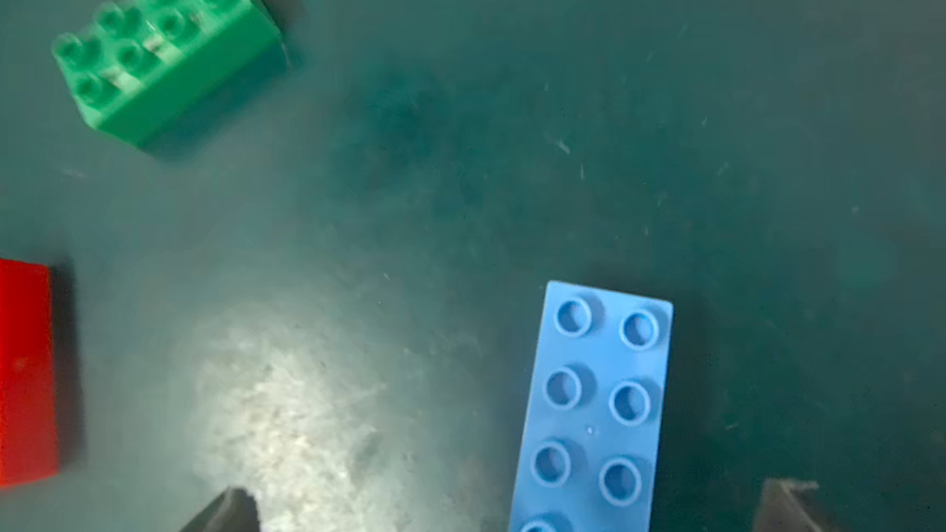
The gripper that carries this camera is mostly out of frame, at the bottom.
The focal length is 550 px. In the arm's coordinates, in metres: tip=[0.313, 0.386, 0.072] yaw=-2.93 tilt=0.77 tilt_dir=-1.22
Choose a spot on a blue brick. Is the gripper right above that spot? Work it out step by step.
Blue brick: pixel (591, 441)
Spot straight below the gripper: (511, 488)
Offset right in the image ≈ 0.019 m
Offset up in the image ≈ 0.010 m
Image right, in the arm's axes = (cos(yaw), sin(yaw)) = (cos(-2.93), sin(-2.93)) = (-0.978, -0.210)
Image up, in the arm's axes = (-sin(yaw), cos(yaw)) = (0.210, -0.978)
Move = offset right × image right + offset up × image up = 0.019 × (-0.978, -0.210) + 0.010 × (0.210, -0.978) = (-0.016, -0.014) m
New position = tip + move = (0.313, 0.386) + (-0.016, -0.014) = (0.297, 0.372) m
Distance to move = √((-0.016)² + (-0.014)²) = 0.021 m
Lined up (within 0.02 m)? 0.021 ≥ 0.02, so no
